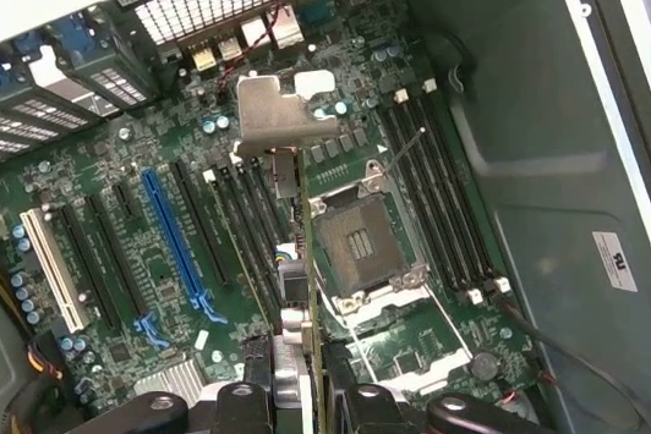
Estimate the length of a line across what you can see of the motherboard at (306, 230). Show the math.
Real size ≈ 31.7 cm
Endpoints: (28, 318), (471, 179)
Size in pixels = sqrt((471 - 28)^2 + (318 - 179)^2) = 464 px
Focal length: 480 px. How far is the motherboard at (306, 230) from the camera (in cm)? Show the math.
Distance from the camera = focal length * real size / size in pixels = 480 * 31.7 / 464 = 32.8 cm
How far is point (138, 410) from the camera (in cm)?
9.9
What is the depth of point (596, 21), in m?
0.18
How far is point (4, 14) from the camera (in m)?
0.17
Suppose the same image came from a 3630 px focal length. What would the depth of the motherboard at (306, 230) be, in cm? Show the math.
Distance from the camera = focal length * real size / size in pixels = 3630 * 31.7 / 464 = 248.0 cm
